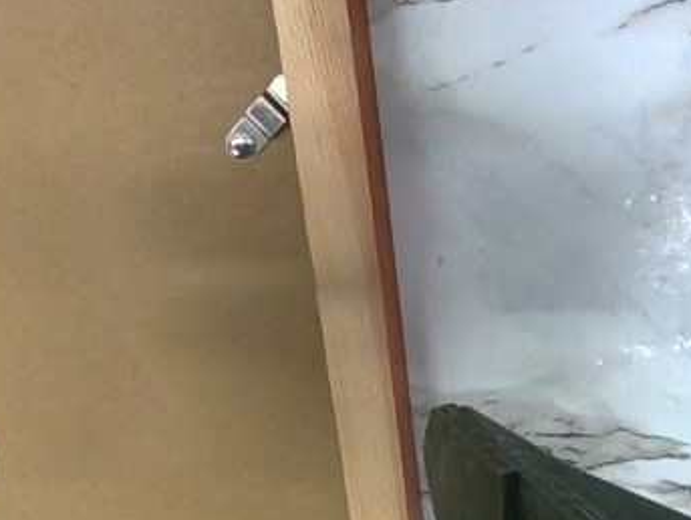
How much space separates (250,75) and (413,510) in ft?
0.360

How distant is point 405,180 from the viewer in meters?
0.178

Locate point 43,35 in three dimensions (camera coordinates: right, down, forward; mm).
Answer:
(-71, -53, 183)

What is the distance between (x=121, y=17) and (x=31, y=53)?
0.026 metres

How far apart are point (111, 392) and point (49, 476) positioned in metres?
0.041

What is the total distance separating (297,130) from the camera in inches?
6.35

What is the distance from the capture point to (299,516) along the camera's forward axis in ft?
0.706

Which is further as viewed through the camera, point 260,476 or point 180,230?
point 260,476

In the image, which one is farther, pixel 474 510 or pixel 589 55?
pixel 589 55

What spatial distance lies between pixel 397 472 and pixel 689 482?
6.6 centimetres

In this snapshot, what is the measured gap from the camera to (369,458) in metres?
0.183

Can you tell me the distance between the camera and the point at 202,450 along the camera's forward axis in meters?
0.214

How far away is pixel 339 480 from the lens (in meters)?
0.208

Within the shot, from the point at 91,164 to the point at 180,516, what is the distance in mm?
105

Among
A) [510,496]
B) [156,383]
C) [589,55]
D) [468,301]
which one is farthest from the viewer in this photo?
[156,383]

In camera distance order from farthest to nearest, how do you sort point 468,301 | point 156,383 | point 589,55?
1. point 156,383
2. point 468,301
3. point 589,55

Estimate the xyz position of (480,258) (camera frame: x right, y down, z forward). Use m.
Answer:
(0.029, 0.000, 0.180)

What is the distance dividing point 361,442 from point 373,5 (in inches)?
3.73

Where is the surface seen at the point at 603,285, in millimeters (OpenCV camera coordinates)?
(54, 6, 177)

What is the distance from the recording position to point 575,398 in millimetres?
187

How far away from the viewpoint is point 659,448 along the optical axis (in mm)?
187

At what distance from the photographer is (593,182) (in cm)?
17.0

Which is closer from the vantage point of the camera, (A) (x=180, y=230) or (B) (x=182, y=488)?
(A) (x=180, y=230)
